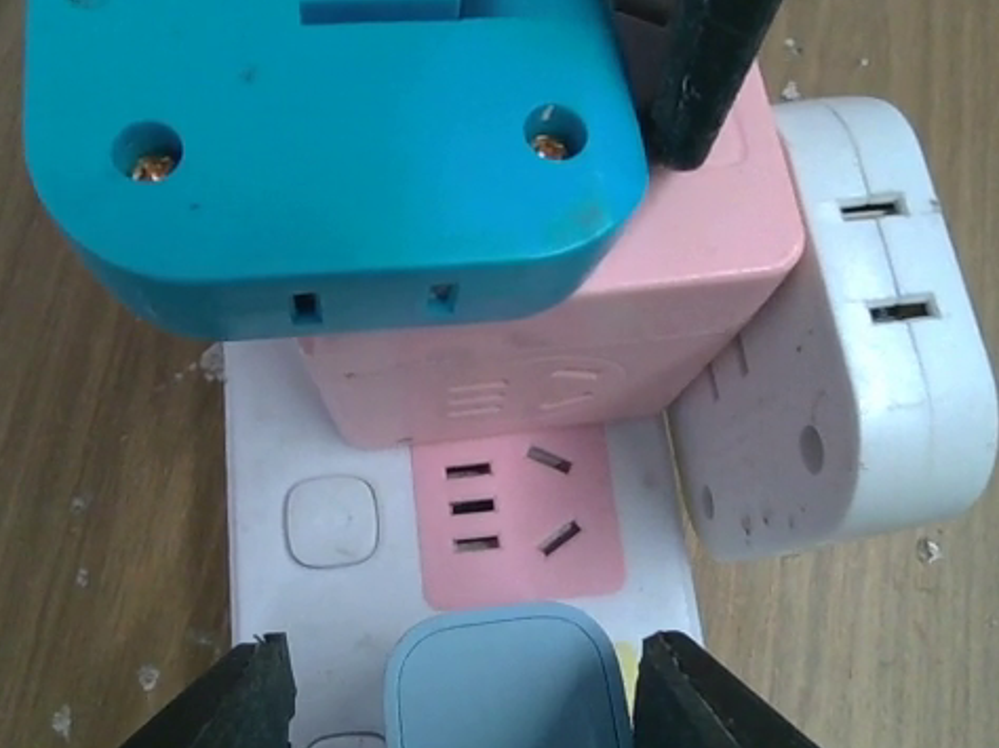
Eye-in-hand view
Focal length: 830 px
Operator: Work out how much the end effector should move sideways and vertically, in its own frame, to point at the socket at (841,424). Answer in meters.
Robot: It's 0.043 meters right and 0.029 meters up in the gripper's frame.
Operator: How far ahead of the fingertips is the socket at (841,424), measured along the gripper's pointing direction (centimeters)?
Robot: It's 1.0 centimeters.
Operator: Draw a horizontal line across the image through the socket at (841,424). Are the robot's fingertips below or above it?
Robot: The robot's fingertips appear below the socket at (841,424) in the image.
